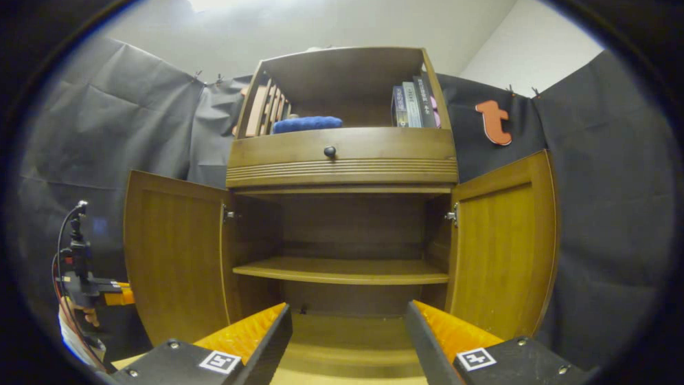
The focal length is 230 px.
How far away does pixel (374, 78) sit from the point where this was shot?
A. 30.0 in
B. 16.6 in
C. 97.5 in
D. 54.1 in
A
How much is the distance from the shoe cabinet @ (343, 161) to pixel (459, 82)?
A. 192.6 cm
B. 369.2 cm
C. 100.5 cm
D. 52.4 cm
C
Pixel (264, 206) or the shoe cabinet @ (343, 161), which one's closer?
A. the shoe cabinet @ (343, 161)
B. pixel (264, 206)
A
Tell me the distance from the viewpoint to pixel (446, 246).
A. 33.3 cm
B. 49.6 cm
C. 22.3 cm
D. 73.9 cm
B
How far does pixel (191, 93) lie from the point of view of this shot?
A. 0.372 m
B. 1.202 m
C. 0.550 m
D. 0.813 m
D
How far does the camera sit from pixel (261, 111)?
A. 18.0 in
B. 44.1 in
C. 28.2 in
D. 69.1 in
C
